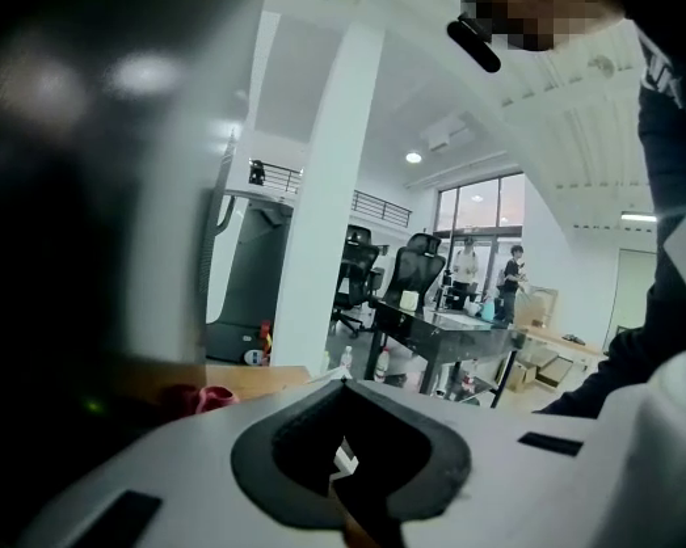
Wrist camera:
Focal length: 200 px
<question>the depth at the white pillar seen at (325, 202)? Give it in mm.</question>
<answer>~789 millimeters</answer>
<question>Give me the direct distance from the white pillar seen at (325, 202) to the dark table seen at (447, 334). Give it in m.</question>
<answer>~0.729 meters</answer>
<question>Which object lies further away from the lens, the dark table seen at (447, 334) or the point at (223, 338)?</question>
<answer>the point at (223, 338)</answer>
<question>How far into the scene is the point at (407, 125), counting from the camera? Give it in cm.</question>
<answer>~447.6 centimeters</answer>
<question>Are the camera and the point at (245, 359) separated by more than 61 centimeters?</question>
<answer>yes</answer>
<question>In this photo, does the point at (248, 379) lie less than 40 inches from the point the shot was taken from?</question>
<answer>yes</answer>
